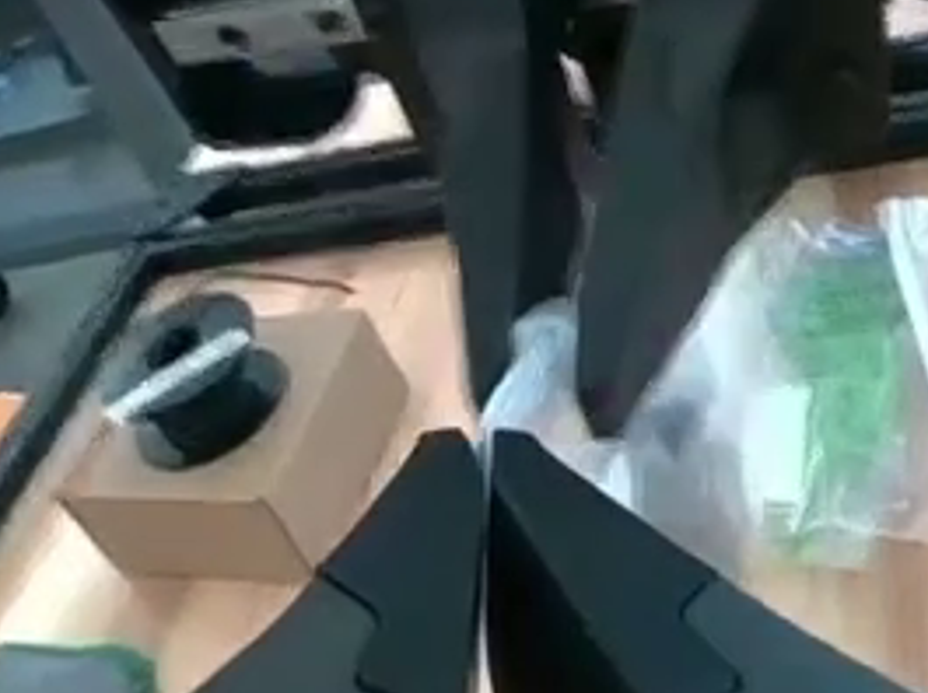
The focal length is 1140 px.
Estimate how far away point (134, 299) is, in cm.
65.7
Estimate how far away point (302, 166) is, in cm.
67.4
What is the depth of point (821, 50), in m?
0.163
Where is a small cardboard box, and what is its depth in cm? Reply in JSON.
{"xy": [243, 516], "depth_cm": 41.9}
